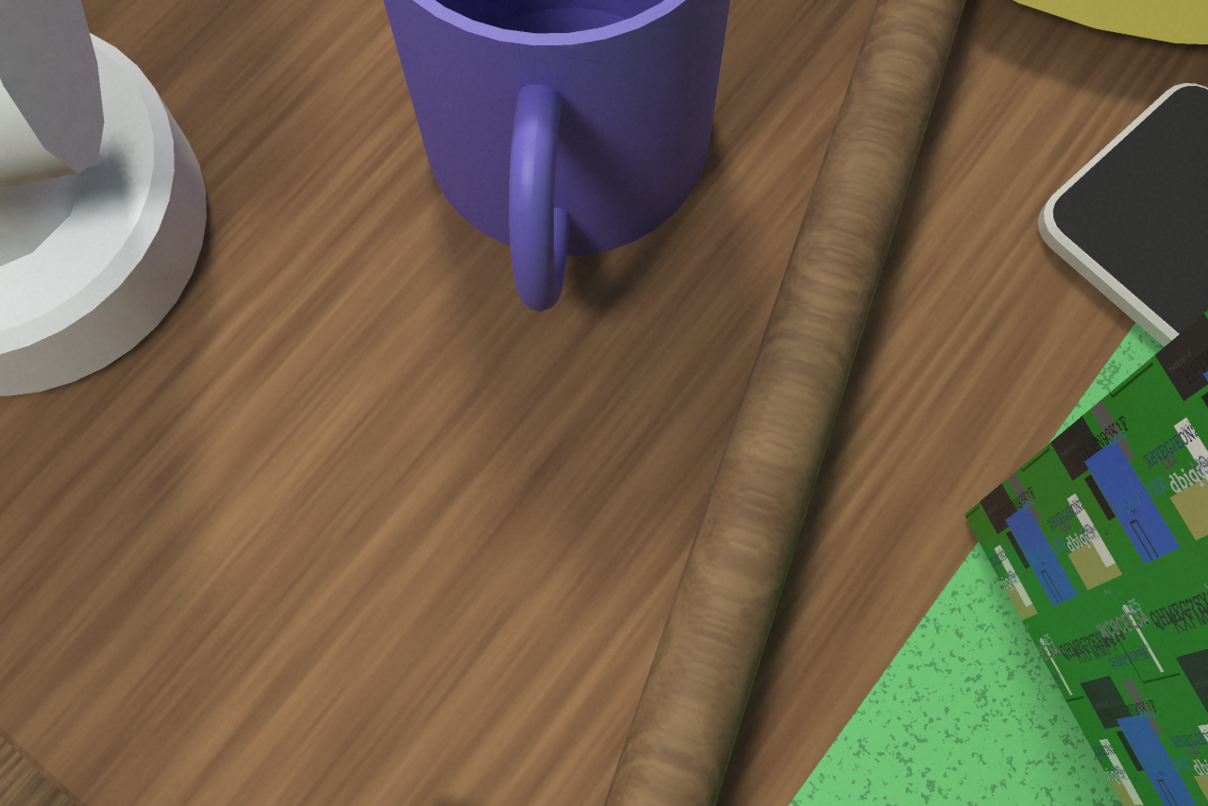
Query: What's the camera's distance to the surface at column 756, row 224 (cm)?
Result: 34.9 cm
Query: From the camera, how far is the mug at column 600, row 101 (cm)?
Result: 27.2 cm
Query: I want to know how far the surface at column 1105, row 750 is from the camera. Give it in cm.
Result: 29.1 cm
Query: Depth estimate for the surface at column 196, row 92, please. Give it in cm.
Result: 36.4 cm
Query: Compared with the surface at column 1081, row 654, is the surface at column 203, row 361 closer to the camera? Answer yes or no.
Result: no
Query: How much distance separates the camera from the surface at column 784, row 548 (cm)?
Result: 29.5 cm
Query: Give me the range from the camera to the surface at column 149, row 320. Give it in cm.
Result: 33.0 cm
